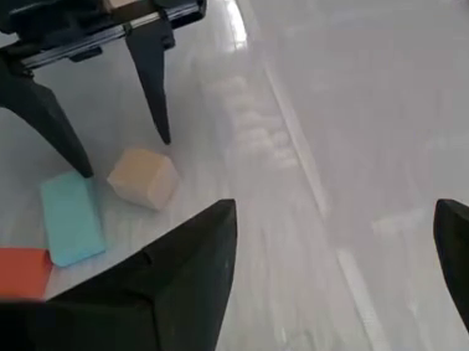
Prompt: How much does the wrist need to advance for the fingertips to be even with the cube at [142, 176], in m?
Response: I'd say 0.145 meters.

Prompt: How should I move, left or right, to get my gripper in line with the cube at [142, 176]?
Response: Looks like left.

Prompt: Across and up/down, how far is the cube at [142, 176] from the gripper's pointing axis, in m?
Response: Move 0.110 meters left and 0.052 meters down.

